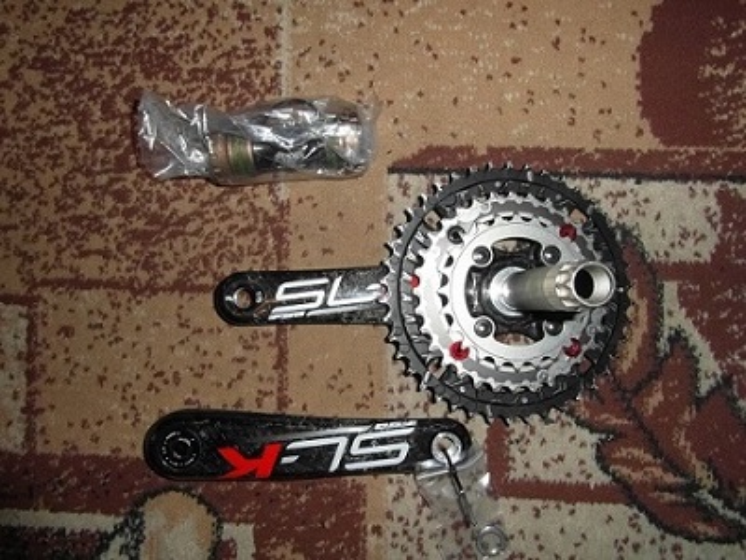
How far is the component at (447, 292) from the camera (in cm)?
29.5
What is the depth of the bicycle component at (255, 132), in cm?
33.6
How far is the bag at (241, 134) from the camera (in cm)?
33.6
